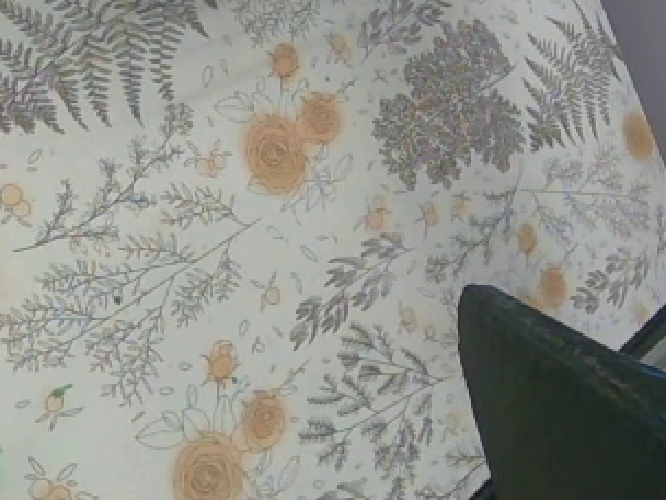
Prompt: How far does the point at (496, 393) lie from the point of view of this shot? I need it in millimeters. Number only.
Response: 137

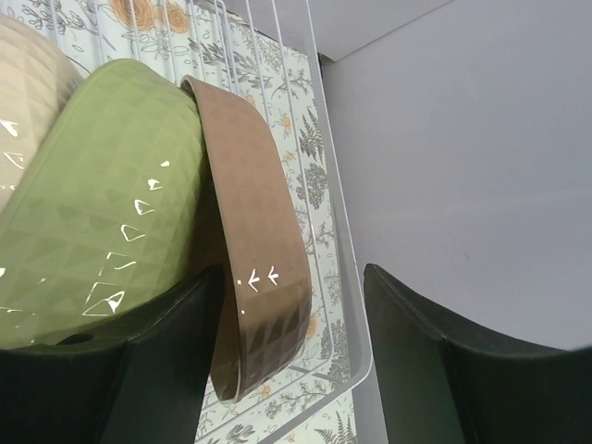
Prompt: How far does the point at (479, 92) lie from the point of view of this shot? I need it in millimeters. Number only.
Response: 412

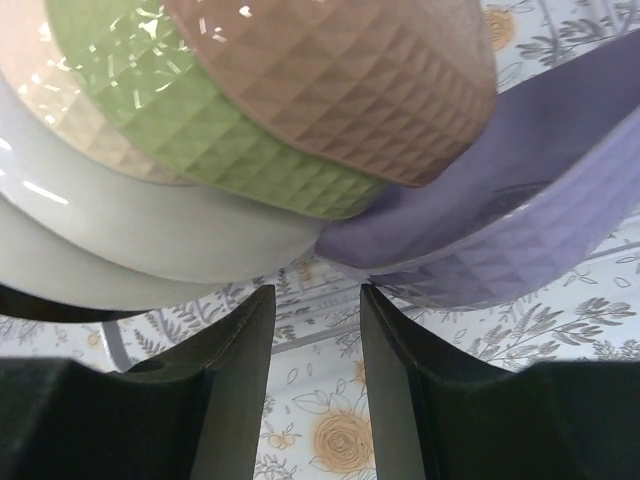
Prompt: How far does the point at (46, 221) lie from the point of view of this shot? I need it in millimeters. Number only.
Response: 124

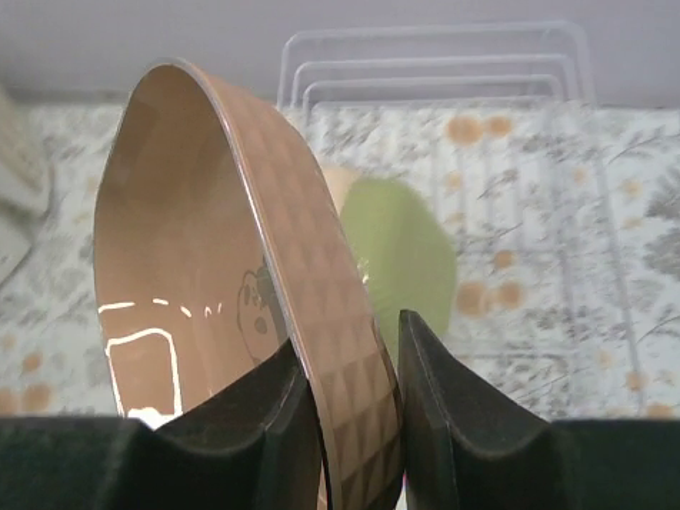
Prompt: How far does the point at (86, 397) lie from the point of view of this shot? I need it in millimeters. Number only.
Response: 579

